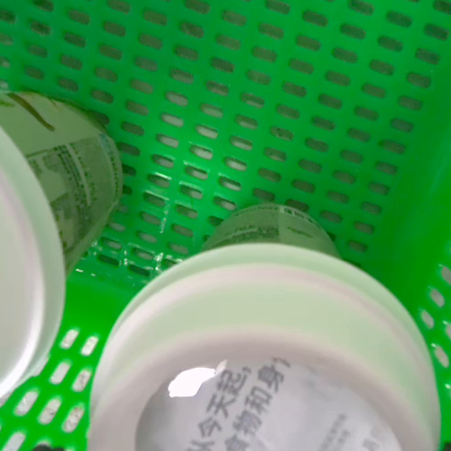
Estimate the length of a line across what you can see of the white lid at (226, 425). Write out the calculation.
Physical size ≈ 6.2 cm
Edge pixels: (92, 416), (438, 441)
Size in pixels = √((438 - 92)² + (441 - 416)²) = 347 px
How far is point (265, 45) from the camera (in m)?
0.138
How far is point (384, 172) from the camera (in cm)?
14.5
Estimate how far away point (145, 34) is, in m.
0.141
